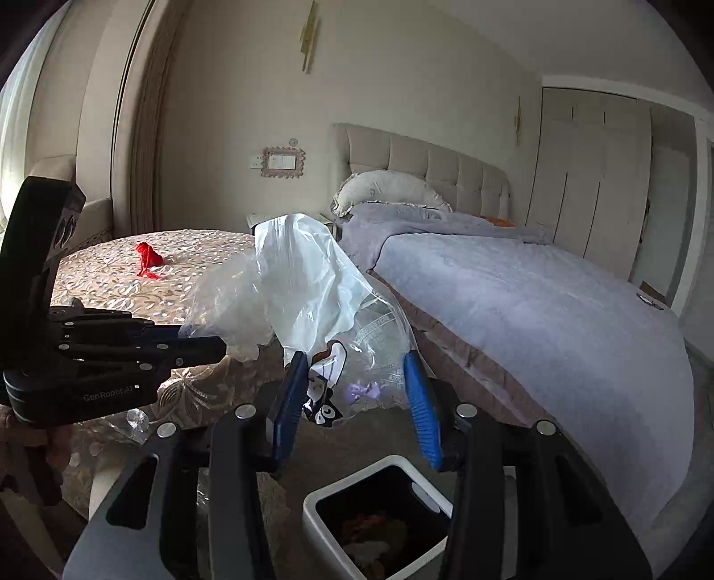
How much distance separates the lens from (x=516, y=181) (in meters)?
2.50

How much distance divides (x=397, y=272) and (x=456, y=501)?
1042 mm

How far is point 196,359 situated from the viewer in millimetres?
139

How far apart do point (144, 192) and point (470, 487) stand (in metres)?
1.51

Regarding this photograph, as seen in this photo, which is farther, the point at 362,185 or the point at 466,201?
the point at 466,201

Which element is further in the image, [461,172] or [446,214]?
[461,172]

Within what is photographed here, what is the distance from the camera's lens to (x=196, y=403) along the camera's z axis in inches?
9.00

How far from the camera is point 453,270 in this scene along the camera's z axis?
0.85 meters

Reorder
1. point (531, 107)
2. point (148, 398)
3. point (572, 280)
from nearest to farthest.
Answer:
point (148, 398) < point (572, 280) < point (531, 107)

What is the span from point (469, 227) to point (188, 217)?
170.3 cm

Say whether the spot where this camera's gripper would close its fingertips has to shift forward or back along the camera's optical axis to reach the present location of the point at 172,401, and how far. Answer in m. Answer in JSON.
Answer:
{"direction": "forward", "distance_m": 0.080}

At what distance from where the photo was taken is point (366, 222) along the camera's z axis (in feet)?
4.21

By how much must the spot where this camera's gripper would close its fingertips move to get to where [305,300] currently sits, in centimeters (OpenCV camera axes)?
(-2.8, -3.3, 1.3)

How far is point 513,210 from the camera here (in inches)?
104.70

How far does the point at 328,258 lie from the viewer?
0.459 ft

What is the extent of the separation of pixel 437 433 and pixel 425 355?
3.008 ft

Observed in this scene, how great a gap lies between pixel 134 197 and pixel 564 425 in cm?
172.8

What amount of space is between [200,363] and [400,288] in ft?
3.12

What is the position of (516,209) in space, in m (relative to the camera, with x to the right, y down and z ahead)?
(1.855, -0.969, 2.683)

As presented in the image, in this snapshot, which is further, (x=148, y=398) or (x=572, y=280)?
(x=572, y=280)

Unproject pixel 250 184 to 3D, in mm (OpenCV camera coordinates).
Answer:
(-657, -675, 1522)

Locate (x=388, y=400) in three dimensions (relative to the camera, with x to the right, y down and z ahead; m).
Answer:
(0.015, 0.049, 0.120)

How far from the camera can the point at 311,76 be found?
1.34 m

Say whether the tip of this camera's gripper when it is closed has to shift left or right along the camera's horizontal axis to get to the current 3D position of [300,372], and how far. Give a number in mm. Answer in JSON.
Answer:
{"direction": "left", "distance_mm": 22}

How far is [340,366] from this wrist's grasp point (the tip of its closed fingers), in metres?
0.01

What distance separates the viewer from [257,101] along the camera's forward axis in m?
1.30

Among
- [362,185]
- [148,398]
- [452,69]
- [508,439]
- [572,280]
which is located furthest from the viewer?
[452,69]
